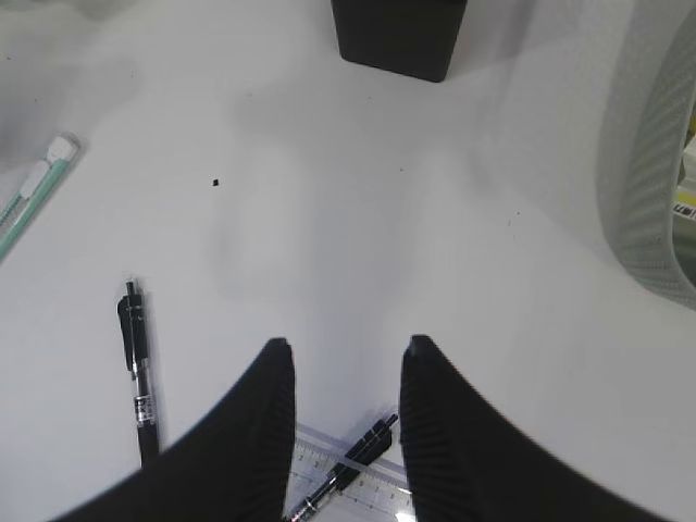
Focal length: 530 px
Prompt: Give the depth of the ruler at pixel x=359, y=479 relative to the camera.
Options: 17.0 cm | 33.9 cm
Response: 33.9 cm

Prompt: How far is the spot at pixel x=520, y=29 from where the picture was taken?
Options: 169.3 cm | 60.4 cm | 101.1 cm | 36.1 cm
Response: 36.1 cm

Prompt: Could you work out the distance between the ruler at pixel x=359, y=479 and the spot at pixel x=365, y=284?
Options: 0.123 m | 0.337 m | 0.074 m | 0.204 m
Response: 0.123 m

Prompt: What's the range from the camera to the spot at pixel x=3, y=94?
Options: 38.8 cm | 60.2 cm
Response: 38.8 cm

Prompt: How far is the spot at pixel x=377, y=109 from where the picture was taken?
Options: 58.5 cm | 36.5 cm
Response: 36.5 cm

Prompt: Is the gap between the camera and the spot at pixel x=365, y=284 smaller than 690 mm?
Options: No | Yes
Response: Yes

